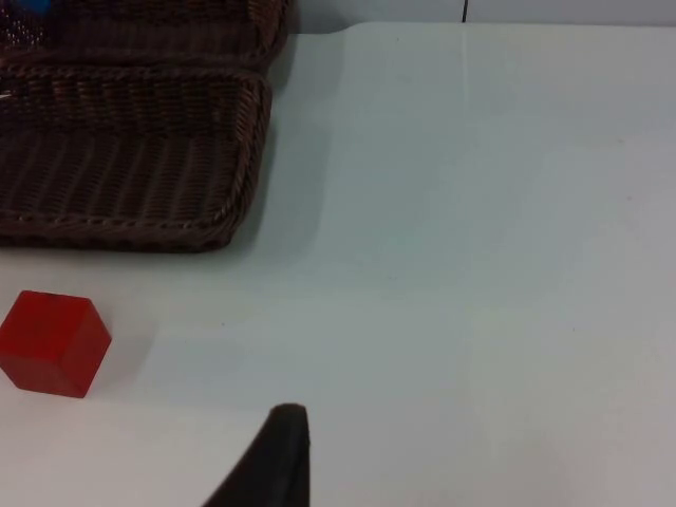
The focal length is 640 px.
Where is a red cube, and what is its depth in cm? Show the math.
Pixel: (53, 342)
Edge pixels: (48, 393), (60, 295)
Span in the image = sqrt((60 - 48)**2 + (393 - 295)**2) = 99 px
Physical span ~ 6.5 cm
Distance = focal length * physical span / span in the image = 640 * 6.5 / 99 = 42.0 cm
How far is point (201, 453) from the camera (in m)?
0.41
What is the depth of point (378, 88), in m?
0.65
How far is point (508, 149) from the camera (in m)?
0.58
